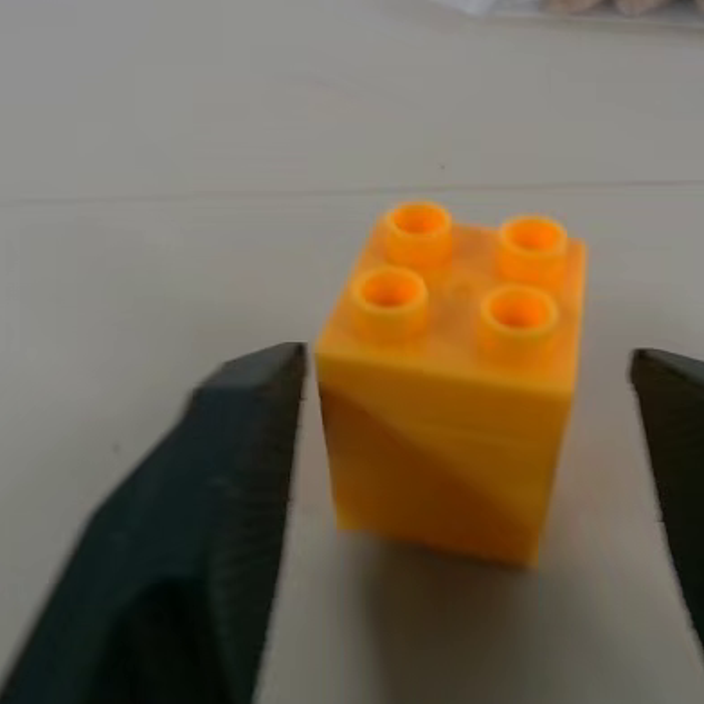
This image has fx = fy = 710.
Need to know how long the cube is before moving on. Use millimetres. approximately 49 mm
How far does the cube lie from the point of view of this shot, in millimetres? approximately 90 mm
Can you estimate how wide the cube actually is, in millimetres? approximately 33 mm
